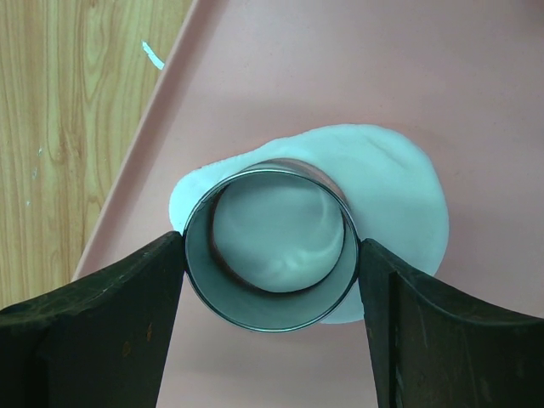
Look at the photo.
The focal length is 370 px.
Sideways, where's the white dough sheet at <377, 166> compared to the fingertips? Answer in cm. Right: 4.7 cm
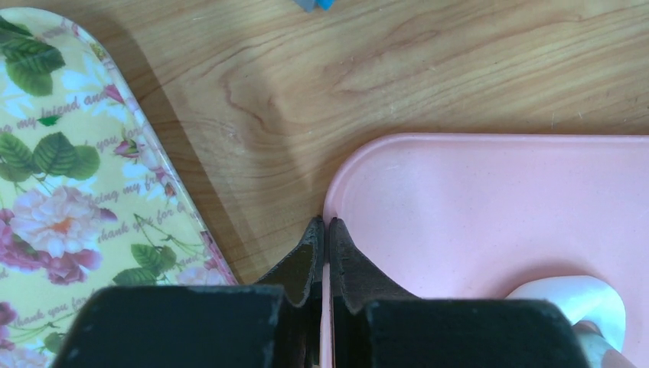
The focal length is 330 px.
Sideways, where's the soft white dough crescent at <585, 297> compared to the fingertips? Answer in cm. Right: 13.2 cm
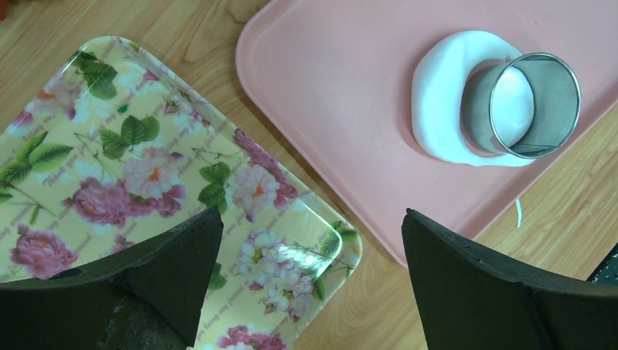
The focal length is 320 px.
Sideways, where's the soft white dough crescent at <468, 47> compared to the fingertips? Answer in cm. Right: 10.7 cm
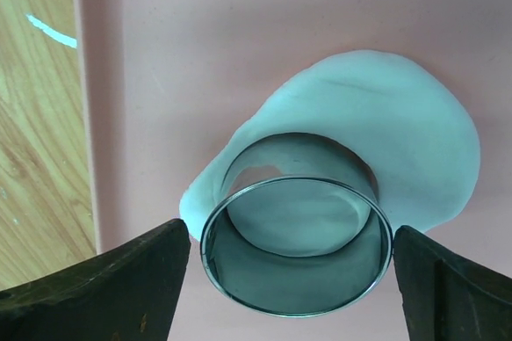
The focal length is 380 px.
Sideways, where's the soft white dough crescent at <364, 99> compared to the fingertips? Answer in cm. Right: 2.7 cm
